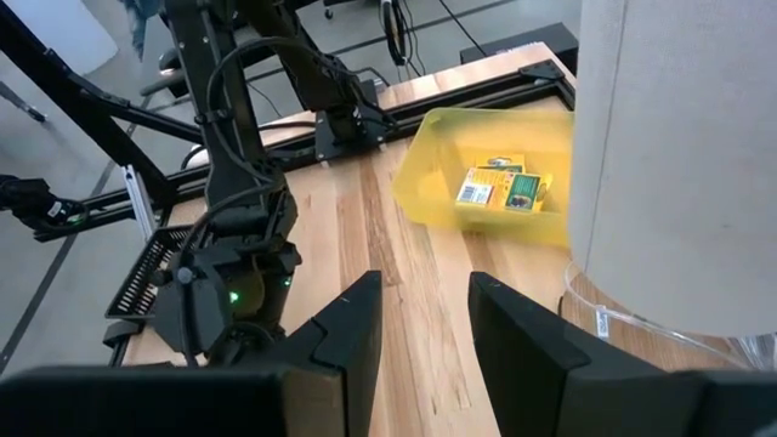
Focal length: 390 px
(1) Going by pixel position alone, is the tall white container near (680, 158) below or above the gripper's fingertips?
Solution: above
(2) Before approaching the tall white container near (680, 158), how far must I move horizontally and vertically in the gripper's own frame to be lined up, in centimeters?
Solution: right: 10.9 cm, then up: 2.3 cm
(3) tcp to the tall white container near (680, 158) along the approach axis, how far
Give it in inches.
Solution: approximately 2.5 in
